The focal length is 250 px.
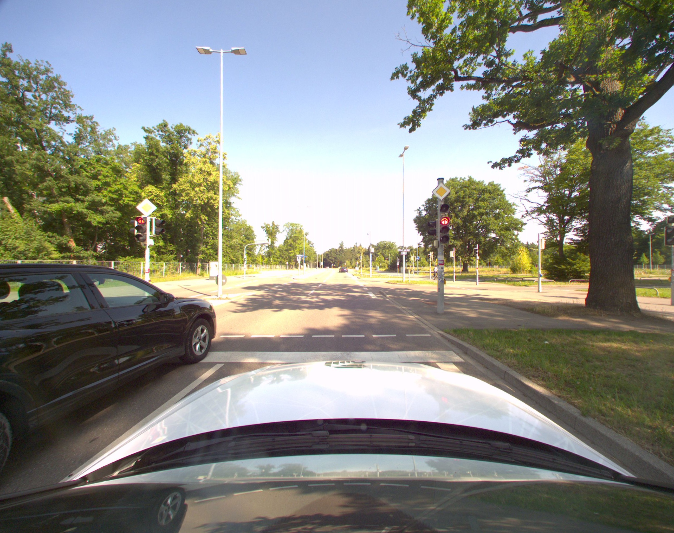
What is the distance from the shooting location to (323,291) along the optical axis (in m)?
15.3

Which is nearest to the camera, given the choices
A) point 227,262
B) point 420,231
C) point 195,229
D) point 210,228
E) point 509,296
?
point 509,296

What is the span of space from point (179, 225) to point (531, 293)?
40.2 metres

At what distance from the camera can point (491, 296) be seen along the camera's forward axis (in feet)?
40.0

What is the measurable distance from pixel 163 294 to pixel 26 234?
86.8ft

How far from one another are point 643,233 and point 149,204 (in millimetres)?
33935

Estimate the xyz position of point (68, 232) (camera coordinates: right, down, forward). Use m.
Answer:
(-24.55, -2.85, 22.65)

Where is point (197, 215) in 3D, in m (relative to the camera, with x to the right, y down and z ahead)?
(-18.21, -6.23, 31.85)

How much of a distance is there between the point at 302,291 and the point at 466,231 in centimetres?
4143

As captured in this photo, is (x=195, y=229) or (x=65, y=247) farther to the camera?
(x=195, y=229)

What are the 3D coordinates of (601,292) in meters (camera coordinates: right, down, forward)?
(7.43, 0.77, 7.21)

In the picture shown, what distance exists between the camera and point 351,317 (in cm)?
752

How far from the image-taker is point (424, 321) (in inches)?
268

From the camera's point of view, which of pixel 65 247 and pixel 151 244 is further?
pixel 151 244

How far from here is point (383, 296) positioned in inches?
510

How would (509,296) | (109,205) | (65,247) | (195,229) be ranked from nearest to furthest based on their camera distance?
(509,296), (65,247), (109,205), (195,229)

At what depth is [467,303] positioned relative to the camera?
9.74 meters

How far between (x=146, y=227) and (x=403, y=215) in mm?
31607

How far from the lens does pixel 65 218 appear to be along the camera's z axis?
22.5 metres

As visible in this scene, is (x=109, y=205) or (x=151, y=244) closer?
(x=109, y=205)

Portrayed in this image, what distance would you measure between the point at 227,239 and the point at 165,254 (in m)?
18.9

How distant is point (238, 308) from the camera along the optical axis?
950cm

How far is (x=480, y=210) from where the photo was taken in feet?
147
